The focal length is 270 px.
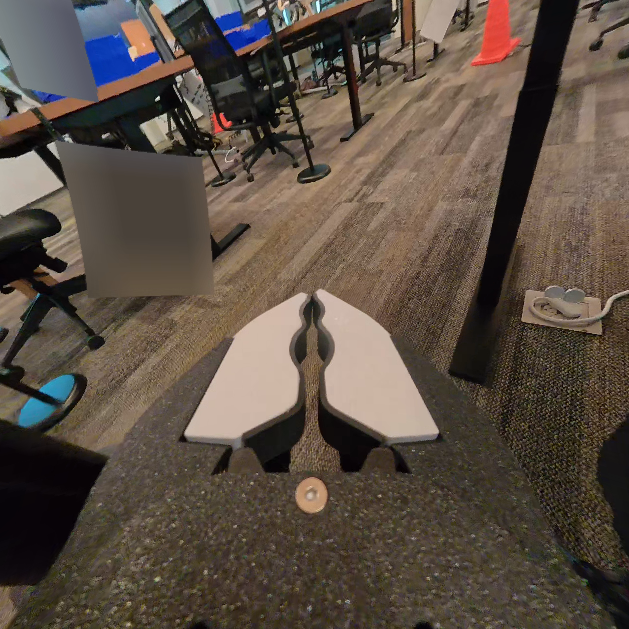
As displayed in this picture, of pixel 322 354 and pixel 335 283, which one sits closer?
pixel 322 354

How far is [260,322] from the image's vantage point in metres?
0.10

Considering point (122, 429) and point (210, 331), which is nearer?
point (122, 429)

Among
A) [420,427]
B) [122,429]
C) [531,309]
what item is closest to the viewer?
[420,427]

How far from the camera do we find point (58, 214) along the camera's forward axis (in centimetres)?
351.1

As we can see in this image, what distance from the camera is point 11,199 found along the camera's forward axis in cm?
433.9

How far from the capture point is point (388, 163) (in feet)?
5.44

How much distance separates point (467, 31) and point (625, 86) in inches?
152.10

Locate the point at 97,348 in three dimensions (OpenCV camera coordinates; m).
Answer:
(-0.975, 0.154, 1.191)

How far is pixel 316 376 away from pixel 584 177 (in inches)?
50.85

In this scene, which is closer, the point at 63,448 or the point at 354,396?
the point at 354,396

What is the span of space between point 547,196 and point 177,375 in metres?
1.53

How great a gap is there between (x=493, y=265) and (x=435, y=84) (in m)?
2.95

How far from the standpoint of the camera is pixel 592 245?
80.9cm

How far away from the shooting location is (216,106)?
6.738ft

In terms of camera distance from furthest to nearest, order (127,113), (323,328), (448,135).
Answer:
(448,135)
(127,113)
(323,328)

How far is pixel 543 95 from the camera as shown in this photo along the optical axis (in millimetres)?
413

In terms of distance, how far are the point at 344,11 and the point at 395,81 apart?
5.837 feet

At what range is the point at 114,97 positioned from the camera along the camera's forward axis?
0.93 meters

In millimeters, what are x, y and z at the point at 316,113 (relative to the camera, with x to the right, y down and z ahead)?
(31, -2424, 3216)

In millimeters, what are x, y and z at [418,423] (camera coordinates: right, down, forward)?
(26, 28, 67)

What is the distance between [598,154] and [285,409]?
5.637ft

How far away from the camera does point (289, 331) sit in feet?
0.32
